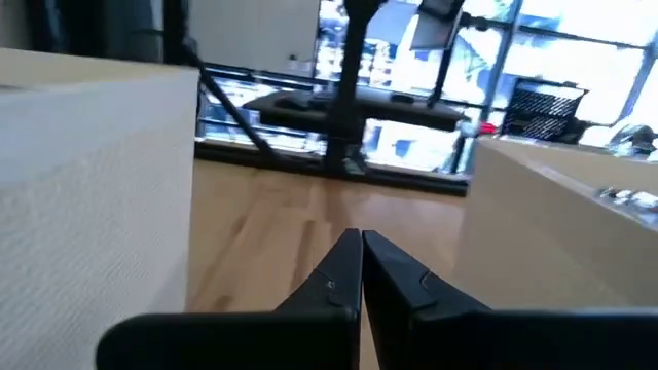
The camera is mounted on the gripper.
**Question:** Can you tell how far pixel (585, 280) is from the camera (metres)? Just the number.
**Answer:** 0.125

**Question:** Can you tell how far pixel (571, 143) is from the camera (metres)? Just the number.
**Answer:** 2.276

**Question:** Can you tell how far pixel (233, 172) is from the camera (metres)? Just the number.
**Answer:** 0.711

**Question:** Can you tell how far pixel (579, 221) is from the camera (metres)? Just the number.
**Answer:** 0.130

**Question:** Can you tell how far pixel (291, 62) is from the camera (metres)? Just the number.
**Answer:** 3.318

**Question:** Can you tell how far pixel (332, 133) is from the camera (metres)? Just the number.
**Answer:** 0.746

